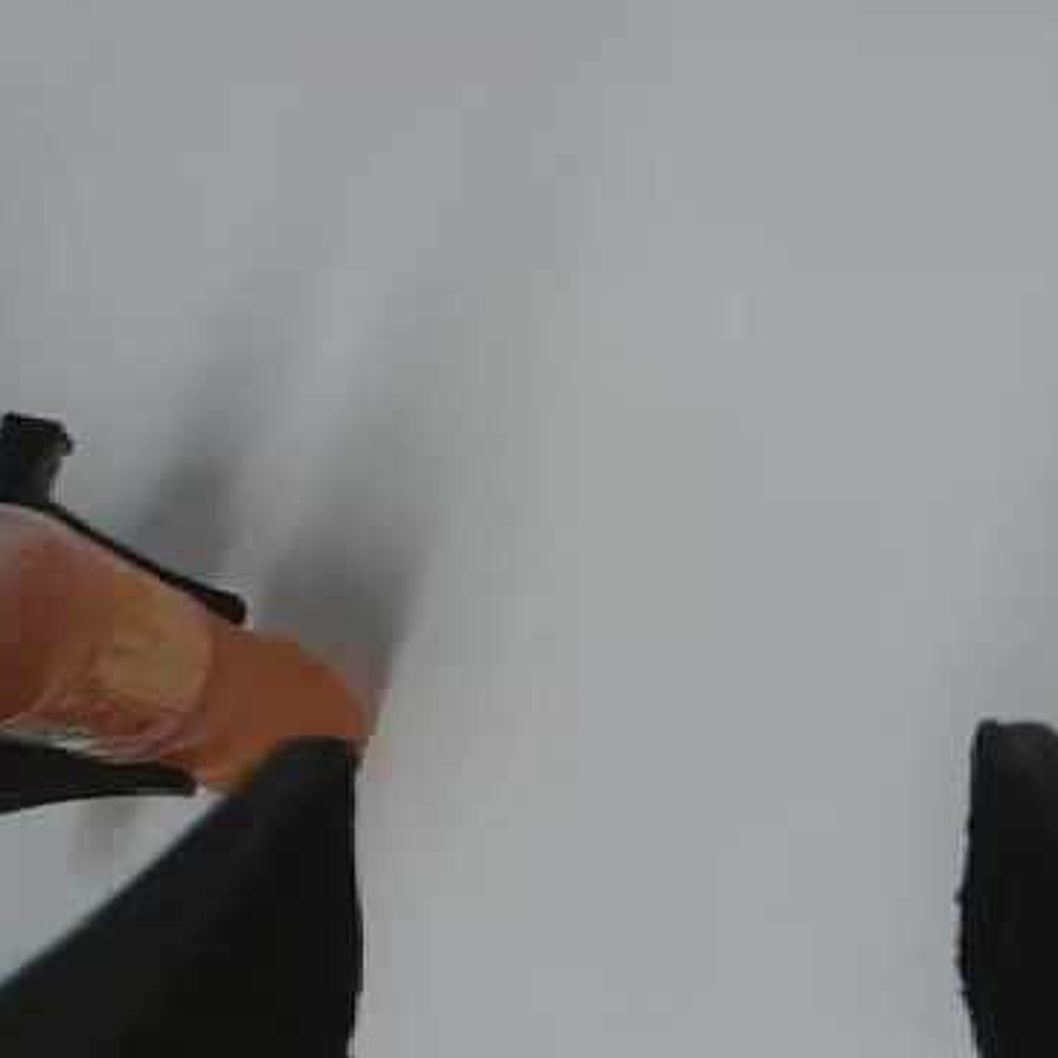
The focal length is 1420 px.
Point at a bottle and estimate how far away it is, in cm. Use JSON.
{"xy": [10, 626], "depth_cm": 37.1}
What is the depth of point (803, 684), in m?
0.51
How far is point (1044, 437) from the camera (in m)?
0.51
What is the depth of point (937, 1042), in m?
0.46
